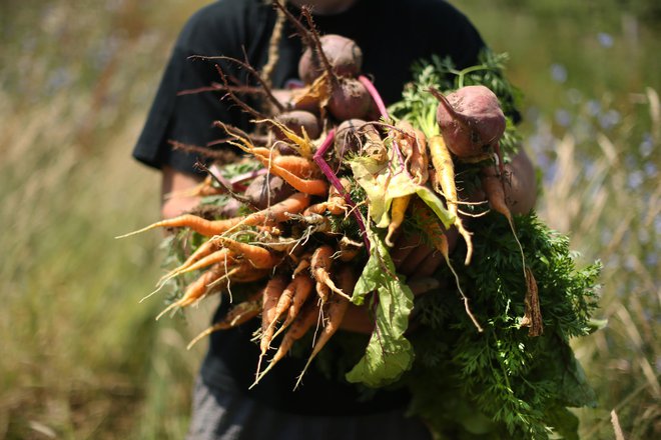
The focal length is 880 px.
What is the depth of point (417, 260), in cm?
103.8
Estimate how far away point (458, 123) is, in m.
0.995
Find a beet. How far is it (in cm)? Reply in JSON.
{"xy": [470, 120], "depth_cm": 98.8}
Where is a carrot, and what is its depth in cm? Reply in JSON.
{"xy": [235, 221], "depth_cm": 108.7}
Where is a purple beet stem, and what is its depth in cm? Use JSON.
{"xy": [339, 183], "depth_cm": 102.4}
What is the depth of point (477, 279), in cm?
103.7
